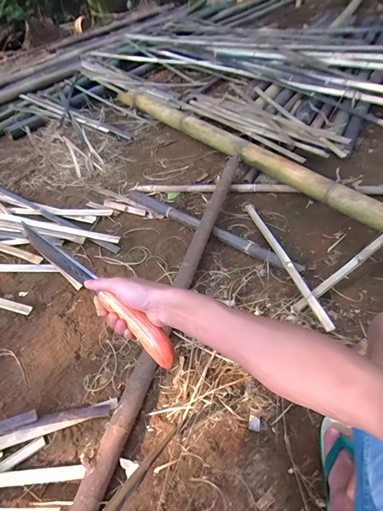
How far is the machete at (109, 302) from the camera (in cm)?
49.0
